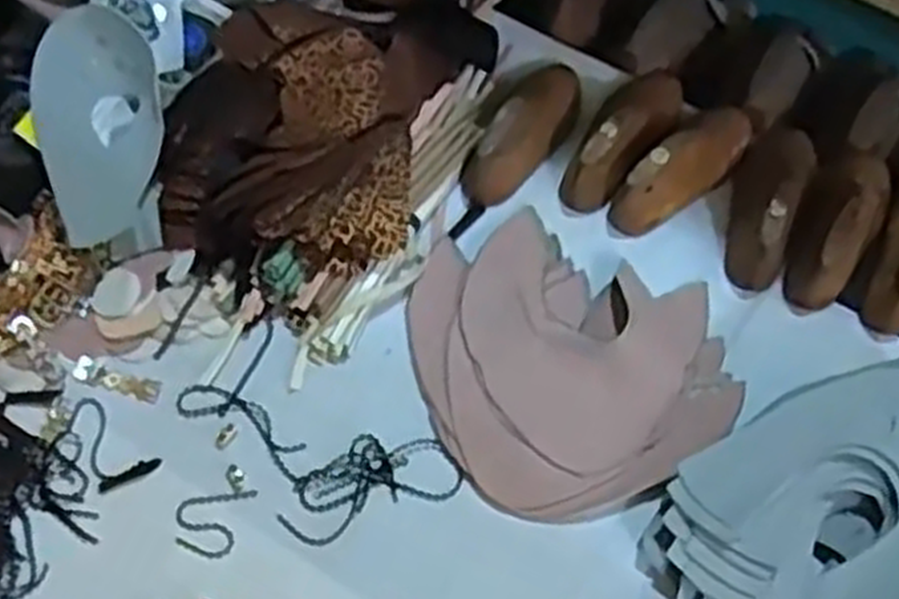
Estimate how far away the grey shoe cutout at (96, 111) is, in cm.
69.5
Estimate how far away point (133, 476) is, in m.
0.652
